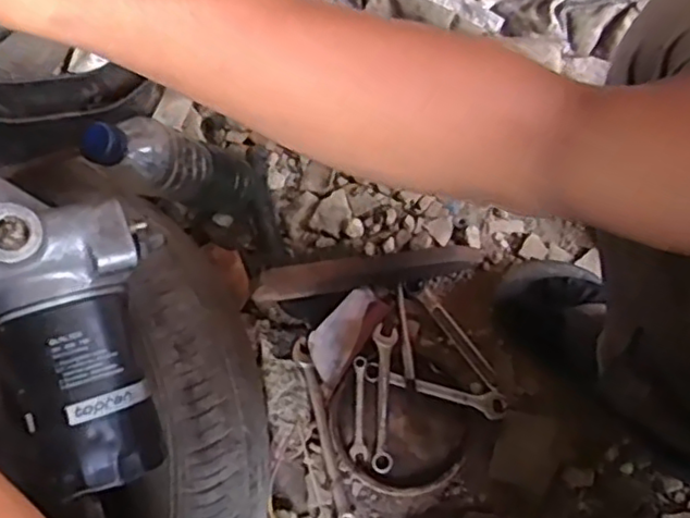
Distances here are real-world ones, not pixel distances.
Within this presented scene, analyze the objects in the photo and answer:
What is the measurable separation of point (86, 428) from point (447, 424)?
37.2 cm

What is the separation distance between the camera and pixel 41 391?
39.6 centimetres

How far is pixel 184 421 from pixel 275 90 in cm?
30.0

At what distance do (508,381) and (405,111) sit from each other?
431mm

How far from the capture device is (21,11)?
0.268 m

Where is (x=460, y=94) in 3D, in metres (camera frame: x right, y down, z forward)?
(0.052, -0.074, 0.307)

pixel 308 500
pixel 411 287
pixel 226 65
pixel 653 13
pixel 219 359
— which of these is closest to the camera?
pixel 226 65

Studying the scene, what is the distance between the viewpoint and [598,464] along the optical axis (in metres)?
0.647

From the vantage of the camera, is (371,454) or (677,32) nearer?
(677,32)

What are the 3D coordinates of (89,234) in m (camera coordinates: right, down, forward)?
(-0.146, -0.014, 0.393)

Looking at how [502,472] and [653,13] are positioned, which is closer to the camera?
[653,13]

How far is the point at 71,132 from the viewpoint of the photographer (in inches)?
22.68

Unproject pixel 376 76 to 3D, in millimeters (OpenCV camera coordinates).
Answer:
(14, -80, 302)

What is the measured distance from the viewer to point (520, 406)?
0.667 meters

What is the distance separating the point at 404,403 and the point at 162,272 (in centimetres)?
26.6

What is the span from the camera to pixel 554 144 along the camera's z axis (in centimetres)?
30.7

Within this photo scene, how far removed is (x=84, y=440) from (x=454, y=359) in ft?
1.295

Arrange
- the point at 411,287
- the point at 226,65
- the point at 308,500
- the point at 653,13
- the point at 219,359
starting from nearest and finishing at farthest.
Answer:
the point at 226,65 → the point at 653,13 → the point at 219,359 → the point at 308,500 → the point at 411,287

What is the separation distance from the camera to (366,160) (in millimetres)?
328

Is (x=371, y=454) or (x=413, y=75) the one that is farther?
(x=371, y=454)

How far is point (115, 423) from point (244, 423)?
165mm

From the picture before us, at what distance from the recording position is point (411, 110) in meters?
0.310

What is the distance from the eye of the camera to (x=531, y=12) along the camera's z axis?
2.495 feet
